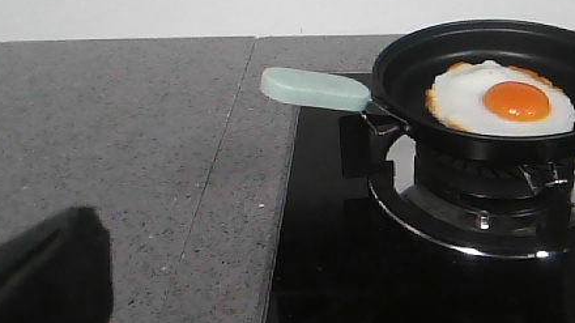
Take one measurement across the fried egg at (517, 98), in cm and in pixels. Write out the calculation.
True size ≈ 9.1 cm
Edge pixels: (426, 98), (569, 98)
Apparent size = 569 - 426 = 143 px
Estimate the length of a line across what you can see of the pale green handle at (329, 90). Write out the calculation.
True size ≈ 6.2 cm
Edge pixels: (260, 82), (370, 96)
Apparent size = √((370 - 260)² + (96 - 82)²) = 111 px
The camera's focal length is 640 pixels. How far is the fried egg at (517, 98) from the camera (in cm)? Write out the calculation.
Distance from the camera = focal length · true size / apparent size = 640 · 9.1 / 143 = 40.7 cm
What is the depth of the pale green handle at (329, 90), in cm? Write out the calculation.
Distance from the camera = focal length · true size / apparent size = 640 · 6.2 / 111 = 35.7 cm
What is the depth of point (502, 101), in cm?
40.7
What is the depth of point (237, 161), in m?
0.499
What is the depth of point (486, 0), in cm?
68.4
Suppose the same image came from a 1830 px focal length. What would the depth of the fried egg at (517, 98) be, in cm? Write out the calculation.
Distance from the camera = focal length · true size / apparent size = 1830 · 9.1 / 143 = 116.5 cm
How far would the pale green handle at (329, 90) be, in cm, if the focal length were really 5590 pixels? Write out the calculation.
Distance from the camera = focal length · true size / apparent size = 5590 · 6.2 / 111 = 312.2 cm
